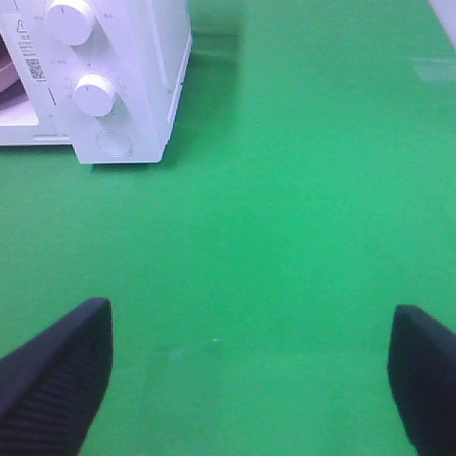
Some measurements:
### Sideways move to line up with the dials, please.
A. 14 cm right
B. 14 cm left
B.

### What's the remaining forward stroke to the dials?
A. 35 cm
B. 20 cm
A.

